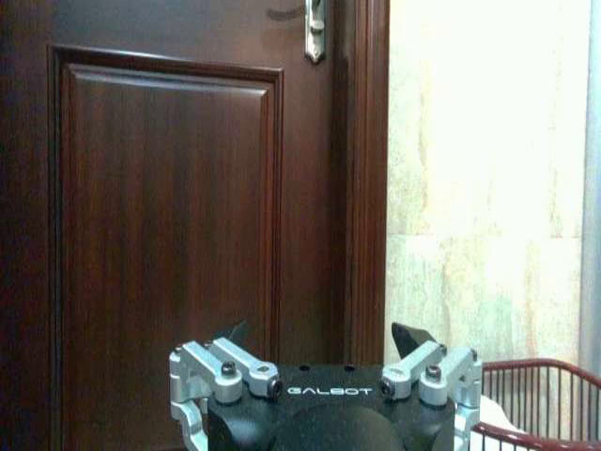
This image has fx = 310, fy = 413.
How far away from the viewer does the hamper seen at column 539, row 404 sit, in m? 0.627 metres
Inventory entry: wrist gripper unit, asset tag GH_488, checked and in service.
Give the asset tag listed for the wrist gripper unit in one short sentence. The asset tag is GH_488.
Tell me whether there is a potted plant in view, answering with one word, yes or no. No
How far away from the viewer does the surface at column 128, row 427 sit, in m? 0.597 metres
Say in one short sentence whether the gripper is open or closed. The gripper is open.
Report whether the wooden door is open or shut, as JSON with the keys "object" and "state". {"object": "wooden door", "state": "shut"}
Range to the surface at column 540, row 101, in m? 0.630 metres
